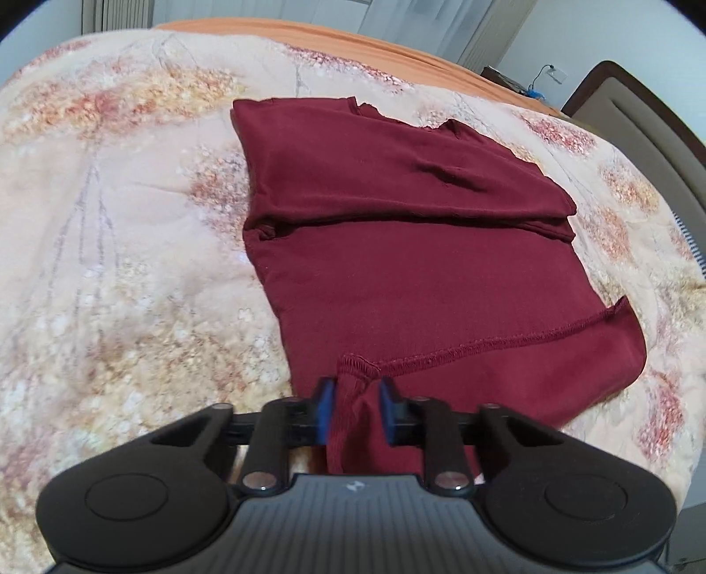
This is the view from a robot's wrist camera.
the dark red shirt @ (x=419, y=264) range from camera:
271 mm
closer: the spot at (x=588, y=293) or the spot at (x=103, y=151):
the spot at (x=103, y=151)
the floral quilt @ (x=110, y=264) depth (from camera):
172 mm
